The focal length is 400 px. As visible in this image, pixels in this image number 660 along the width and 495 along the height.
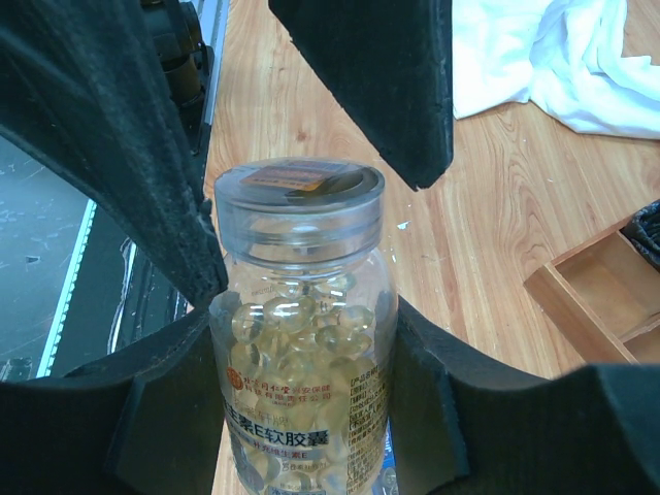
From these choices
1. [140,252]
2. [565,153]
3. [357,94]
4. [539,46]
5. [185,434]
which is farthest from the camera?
[539,46]

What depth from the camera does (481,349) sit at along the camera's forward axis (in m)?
0.378

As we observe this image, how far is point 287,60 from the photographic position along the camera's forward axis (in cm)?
57.3

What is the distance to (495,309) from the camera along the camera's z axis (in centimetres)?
39.6

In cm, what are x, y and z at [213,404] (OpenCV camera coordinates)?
(-3.2, 4.5, 11.2)

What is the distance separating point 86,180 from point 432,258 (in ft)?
1.264

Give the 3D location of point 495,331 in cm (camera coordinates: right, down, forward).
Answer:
(16.3, 8.4, 38.6)

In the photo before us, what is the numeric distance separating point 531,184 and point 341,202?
461mm

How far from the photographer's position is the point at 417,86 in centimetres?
9.5

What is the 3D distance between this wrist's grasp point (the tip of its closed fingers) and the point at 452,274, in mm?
298

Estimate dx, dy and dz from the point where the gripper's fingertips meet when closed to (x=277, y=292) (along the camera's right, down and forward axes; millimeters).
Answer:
(-4, -9, -62)

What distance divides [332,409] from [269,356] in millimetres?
22

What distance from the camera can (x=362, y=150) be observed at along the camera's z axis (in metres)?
0.494

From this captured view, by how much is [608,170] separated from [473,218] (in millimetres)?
189

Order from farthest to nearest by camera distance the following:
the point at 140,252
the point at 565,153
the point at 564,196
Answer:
the point at 565,153, the point at 564,196, the point at 140,252

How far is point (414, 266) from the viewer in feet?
1.372

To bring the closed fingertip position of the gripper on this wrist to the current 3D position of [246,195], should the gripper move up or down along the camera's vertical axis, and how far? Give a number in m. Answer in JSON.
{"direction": "up", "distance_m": 0.030}

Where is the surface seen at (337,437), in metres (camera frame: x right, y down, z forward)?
(0.003, 0.049, 0.100)

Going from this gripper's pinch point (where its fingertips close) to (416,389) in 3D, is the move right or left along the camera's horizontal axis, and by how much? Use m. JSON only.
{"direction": "right", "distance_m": 0.026}

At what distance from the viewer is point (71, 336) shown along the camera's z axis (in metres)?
0.379

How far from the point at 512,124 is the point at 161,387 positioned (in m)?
0.547

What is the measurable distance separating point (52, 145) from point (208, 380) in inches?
2.65

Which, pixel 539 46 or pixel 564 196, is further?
pixel 539 46

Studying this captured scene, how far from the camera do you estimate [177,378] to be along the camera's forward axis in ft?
0.280

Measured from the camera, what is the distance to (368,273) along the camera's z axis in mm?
92

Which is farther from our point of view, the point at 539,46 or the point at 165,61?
the point at 539,46

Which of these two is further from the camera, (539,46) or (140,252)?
(539,46)
